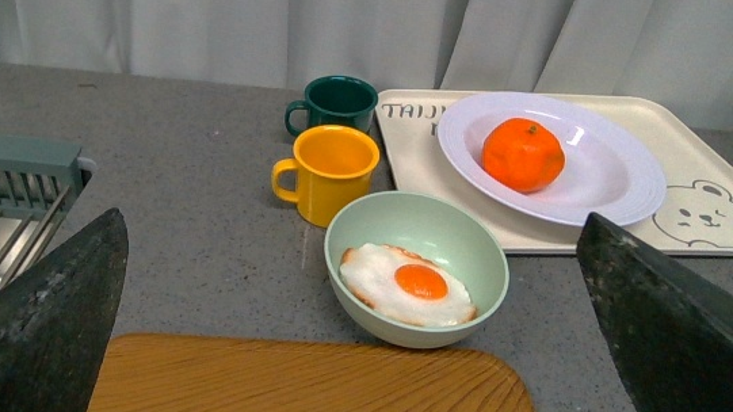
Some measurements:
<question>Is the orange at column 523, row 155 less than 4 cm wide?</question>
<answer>No.</answer>
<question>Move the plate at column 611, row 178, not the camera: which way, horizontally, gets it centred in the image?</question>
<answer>left</answer>
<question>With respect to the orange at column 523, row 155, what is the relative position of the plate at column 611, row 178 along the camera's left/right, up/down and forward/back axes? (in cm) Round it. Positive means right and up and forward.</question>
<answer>(12, -3, 5)</answer>
